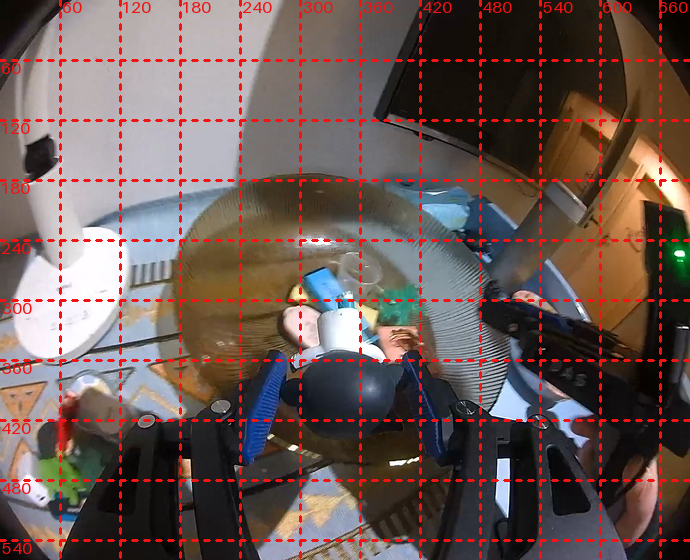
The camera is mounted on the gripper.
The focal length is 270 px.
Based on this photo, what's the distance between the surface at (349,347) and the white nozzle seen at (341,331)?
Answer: About 0.8 cm.
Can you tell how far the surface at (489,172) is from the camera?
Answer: About 47.9 cm.
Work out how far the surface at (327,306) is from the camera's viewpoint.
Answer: About 21.9 cm.
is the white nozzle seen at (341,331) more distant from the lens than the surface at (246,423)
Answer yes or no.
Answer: Yes.
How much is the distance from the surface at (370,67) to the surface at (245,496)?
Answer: About 41.3 cm.
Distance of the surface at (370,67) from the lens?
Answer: About 22.6 cm.
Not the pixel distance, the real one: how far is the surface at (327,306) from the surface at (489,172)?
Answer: About 50.3 cm.
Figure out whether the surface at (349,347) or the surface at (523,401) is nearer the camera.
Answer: The surface at (349,347).
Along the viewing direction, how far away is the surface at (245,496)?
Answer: About 12.4 cm.
